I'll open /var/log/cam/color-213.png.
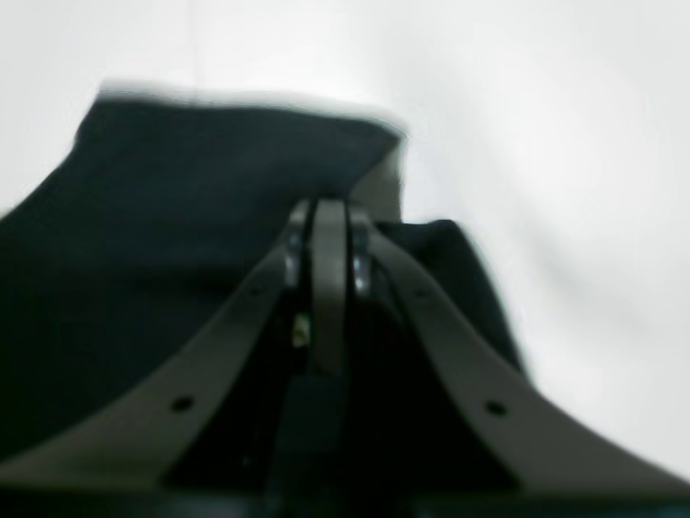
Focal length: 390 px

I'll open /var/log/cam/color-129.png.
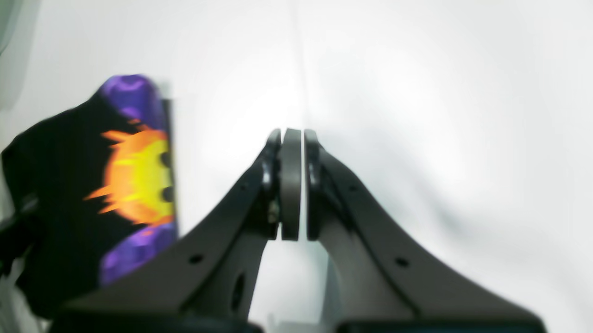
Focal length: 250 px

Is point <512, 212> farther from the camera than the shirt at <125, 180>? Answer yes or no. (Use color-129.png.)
No.
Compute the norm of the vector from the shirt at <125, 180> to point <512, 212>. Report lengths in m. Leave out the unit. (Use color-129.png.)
0.279
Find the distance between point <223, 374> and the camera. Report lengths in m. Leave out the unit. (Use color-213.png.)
0.063
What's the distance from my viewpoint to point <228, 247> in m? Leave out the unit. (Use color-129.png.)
0.061
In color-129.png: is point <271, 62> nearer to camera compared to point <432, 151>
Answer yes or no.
No.
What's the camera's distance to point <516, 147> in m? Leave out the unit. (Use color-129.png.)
0.157
